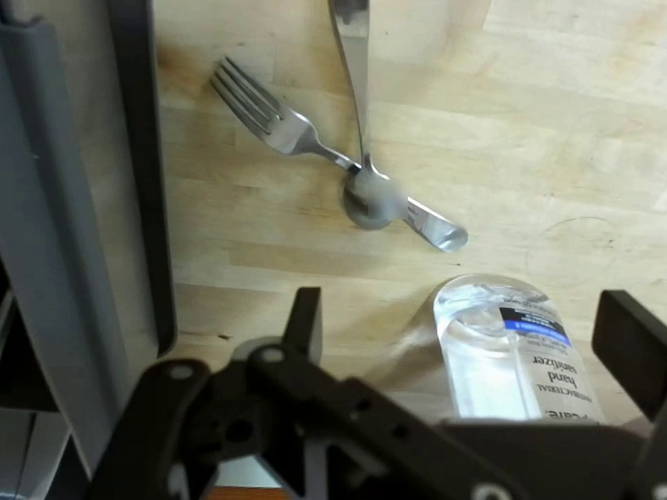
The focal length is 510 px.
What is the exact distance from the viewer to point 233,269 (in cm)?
37.3

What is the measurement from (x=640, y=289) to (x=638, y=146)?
5.43 inches

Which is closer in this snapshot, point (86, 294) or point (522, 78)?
point (86, 294)

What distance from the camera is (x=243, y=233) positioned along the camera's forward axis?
1.153 feet

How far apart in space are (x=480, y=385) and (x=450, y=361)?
0.027m

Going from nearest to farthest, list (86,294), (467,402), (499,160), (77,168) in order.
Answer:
1. (77,168)
2. (86,294)
3. (499,160)
4. (467,402)

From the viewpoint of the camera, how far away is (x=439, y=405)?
0.493 meters

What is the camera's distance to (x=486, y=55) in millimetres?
270

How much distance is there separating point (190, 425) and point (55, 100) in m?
0.116

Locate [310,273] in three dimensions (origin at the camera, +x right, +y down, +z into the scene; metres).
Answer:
(-0.017, 0.017, 0.377)

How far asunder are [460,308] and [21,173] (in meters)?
0.297

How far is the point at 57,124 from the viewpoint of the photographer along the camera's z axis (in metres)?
0.163

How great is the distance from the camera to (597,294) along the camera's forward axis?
1.293 feet

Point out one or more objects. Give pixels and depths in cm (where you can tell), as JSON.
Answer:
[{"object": "silver-grey metal fork", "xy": [290, 132], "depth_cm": 28.4}, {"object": "clear plastic pump bottle", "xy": [510, 353]}, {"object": "slender silver-grey metal spoon", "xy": [365, 201], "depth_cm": 33.1}]

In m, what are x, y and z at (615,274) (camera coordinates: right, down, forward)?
(0.216, 0.019, 0.380)

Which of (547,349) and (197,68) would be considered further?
(547,349)

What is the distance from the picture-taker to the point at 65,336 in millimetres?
193

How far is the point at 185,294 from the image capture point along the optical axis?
39.0 centimetres
